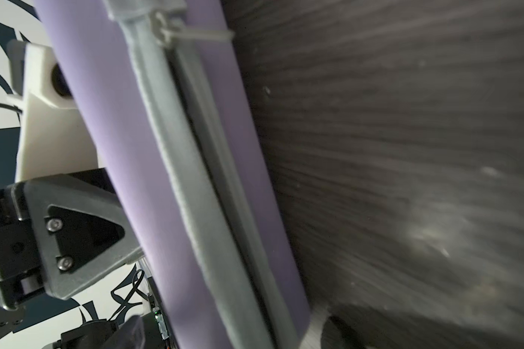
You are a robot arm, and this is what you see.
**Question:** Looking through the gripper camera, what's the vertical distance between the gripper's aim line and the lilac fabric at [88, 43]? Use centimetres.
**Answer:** up by 8.9 centimetres

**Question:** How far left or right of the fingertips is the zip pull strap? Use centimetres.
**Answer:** left by 1.9 centimetres

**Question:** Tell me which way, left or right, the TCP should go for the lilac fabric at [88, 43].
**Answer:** left

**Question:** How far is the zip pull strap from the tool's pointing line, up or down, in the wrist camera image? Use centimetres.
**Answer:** up by 9.2 centimetres

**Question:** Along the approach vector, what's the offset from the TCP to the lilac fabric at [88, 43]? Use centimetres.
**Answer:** about 0.8 centimetres

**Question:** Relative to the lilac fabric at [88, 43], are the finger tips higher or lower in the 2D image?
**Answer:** lower

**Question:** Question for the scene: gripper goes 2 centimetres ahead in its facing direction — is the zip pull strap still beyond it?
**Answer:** no

